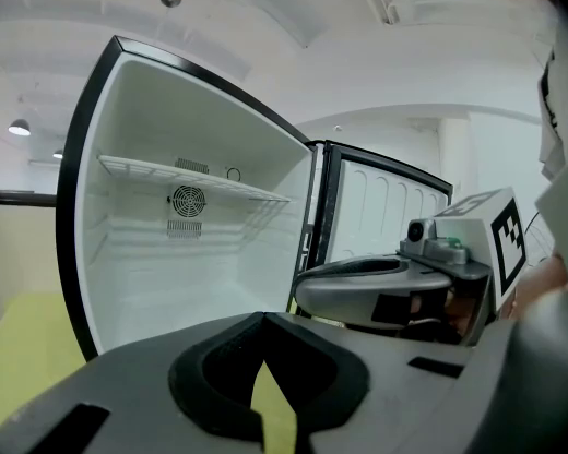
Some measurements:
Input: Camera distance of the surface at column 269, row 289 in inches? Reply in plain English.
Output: From the viewpoint of this photo, the surface at column 269, row 289 is 16.0 inches away.
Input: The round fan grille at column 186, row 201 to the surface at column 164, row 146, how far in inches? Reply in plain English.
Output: A straight line from the round fan grille at column 186, row 201 to the surface at column 164, row 146 would be 5.2 inches long.
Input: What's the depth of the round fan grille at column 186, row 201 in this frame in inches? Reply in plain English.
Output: In this image, the depth of the round fan grille at column 186, row 201 is roughly 13.2 inches.
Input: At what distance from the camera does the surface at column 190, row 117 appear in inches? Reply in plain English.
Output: Seen from the camera, the surface at column 190, row 117 lies at a depth of 8.6 inches.
